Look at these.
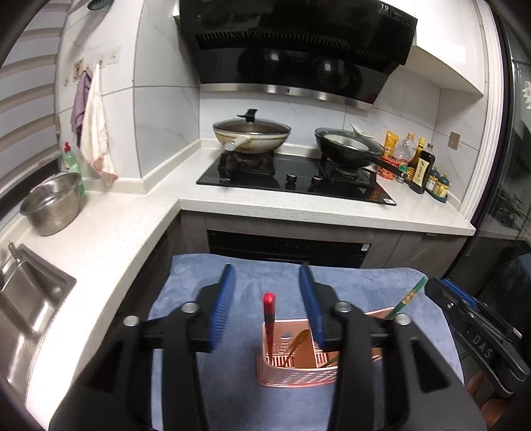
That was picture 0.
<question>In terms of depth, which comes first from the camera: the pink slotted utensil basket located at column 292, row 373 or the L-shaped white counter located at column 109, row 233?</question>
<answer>pink slotted utensil basket</answer>
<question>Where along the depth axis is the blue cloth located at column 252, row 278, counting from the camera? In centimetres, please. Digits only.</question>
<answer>43.6</answer>
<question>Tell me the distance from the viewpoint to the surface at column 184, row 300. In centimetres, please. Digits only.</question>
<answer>36.6</answer>
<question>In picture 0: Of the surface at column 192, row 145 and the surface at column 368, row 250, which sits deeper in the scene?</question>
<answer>surface at column 192, row 145</answer>
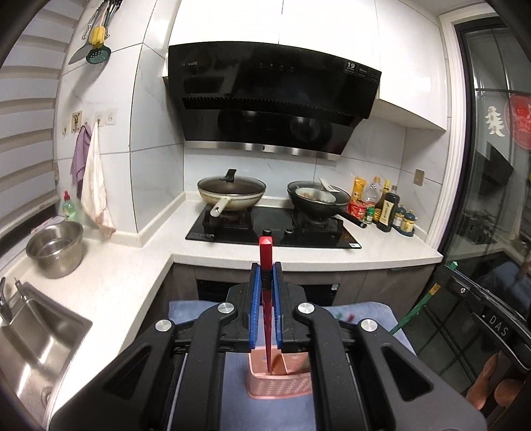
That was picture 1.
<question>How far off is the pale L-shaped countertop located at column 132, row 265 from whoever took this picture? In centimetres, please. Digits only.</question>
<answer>56.4</answer>
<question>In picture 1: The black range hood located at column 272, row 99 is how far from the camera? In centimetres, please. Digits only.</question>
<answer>74.0</answer>
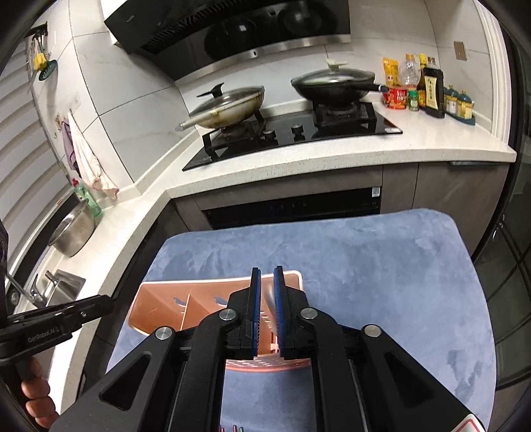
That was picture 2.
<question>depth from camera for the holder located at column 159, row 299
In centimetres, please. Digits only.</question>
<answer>21.6</answer>
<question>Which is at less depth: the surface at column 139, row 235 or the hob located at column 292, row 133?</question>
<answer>surface at column 139, row 235</answer>
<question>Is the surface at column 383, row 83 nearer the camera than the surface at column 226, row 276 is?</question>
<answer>no</answer>
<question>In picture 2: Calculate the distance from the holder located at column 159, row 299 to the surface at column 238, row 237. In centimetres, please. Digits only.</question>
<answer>23.7</answer>
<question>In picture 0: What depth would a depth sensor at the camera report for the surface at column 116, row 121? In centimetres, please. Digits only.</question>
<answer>46.1</answer>
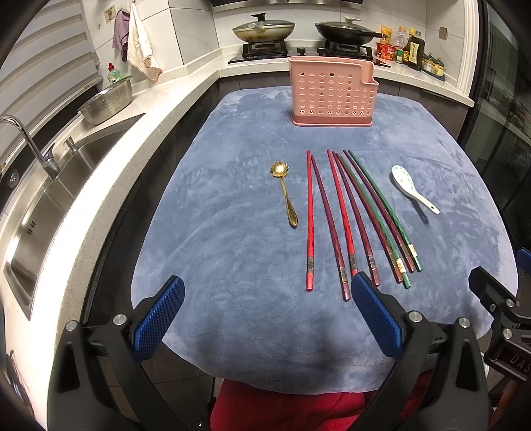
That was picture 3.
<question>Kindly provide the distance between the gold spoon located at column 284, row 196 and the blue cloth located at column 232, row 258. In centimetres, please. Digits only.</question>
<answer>11.5</answer>
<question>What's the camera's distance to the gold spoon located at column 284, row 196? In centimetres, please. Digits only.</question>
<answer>29.1</answer>
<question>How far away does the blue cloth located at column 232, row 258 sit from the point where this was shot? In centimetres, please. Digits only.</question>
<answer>24.4</answer>
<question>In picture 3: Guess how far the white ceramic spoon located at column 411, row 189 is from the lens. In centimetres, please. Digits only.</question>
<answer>26.2</answer>
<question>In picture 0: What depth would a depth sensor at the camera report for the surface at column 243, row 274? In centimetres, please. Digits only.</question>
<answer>44.4</answer>
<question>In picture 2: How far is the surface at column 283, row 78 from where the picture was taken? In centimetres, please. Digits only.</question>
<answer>81.7</answer>
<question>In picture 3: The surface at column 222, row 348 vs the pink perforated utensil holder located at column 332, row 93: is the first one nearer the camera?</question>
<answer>yes</answer>
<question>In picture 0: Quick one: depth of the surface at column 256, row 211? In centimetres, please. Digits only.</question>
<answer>60.4</answer>
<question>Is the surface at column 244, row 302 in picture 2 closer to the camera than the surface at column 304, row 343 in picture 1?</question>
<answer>no</answer>
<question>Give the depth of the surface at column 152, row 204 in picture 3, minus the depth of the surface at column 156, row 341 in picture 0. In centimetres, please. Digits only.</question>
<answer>32.0</answer>
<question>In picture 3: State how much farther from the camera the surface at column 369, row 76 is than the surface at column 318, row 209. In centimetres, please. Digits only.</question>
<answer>5.6</answer>
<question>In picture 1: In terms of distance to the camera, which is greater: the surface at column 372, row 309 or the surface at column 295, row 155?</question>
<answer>surface at column 295, row 155</answer>
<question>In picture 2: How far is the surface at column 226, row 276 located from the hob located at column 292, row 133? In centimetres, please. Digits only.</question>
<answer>48.0</answer>
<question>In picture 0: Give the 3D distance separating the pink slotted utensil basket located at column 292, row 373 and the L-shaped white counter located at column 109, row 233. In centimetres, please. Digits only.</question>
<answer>52.0</answer>
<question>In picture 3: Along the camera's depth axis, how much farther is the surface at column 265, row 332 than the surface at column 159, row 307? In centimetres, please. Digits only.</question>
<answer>11.0</answer>
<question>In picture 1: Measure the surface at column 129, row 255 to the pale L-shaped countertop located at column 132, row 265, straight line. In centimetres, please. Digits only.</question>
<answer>7.1</answer>
